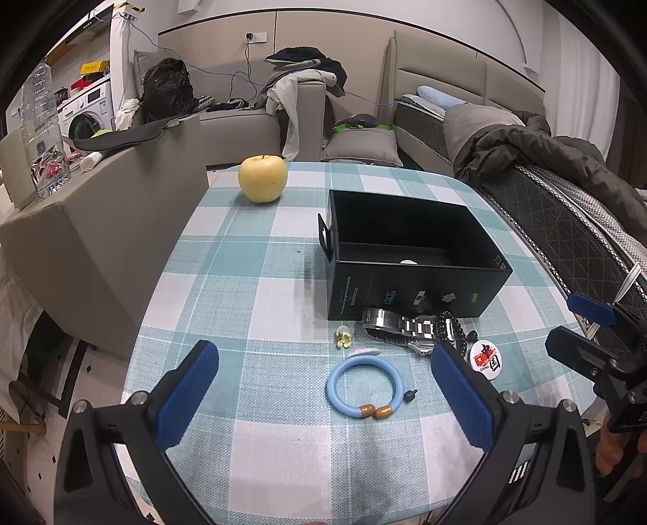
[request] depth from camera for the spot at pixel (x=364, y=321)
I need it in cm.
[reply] about 20.2 cm
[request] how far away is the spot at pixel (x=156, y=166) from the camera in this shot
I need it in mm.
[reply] about 285 mm
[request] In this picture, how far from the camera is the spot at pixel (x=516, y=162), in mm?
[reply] about 560 mm
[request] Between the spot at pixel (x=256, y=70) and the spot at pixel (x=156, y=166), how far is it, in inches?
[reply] about 62.3 in
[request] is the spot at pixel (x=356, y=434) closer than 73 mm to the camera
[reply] no
